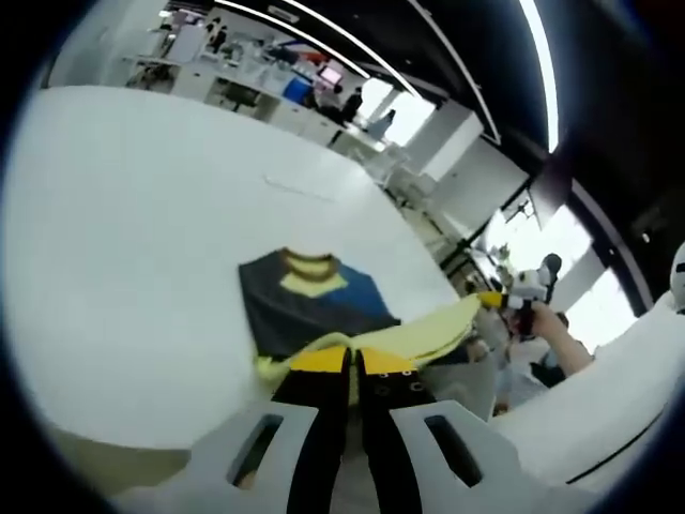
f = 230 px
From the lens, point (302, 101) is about 7 feet away.
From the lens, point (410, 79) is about 15 feet away.
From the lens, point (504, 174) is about 13 feet away.
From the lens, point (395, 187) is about 12 feet away.
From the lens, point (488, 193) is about 14 feet away.
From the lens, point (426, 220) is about 17 feet away.
